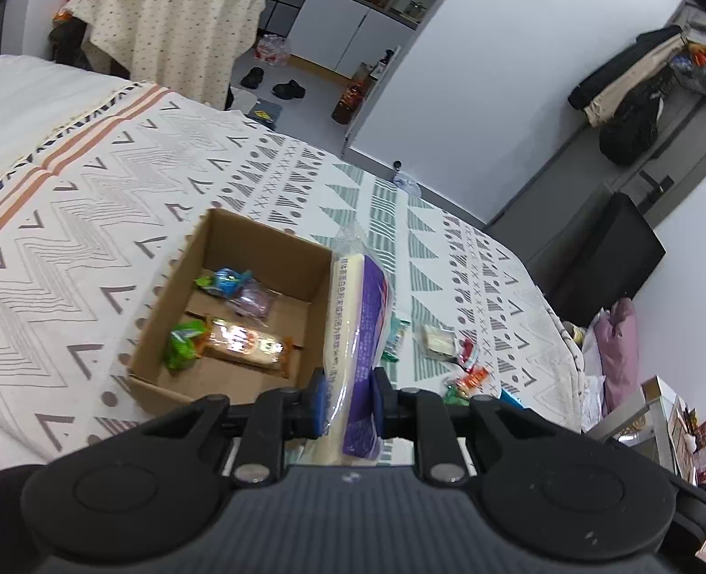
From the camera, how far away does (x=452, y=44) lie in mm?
1127

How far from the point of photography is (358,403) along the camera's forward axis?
5.13 inches

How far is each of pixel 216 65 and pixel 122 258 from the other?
2.318 feet

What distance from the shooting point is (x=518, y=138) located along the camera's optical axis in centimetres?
141.3

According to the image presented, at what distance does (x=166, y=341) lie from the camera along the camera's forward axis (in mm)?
283

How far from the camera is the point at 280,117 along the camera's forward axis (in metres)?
1.63

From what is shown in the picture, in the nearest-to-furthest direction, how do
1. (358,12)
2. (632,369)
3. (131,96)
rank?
(131,96)
(632,369)
(358,12)

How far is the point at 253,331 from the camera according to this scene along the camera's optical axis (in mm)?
335

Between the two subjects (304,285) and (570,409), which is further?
(570,409)

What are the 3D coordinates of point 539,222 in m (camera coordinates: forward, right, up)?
(1.414, 0.903, 0.319)

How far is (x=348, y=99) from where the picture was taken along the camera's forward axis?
174.4 cm

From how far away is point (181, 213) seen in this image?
0.42m

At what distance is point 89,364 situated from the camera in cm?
24.7

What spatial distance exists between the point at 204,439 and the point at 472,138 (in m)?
1.72

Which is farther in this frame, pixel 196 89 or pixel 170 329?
pixel 196 89

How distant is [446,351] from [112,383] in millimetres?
433

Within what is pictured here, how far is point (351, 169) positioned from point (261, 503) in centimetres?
71.6

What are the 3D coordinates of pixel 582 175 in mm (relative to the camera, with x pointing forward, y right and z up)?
(1214, 1061, 521)

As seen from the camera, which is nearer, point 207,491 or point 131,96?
point 207,491

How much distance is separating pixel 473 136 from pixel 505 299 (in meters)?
1.14

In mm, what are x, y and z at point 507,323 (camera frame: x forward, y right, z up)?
(618, 311, -71)

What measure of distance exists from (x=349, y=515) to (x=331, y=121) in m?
2.07

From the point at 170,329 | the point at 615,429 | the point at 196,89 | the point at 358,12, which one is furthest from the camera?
the point at 358,12
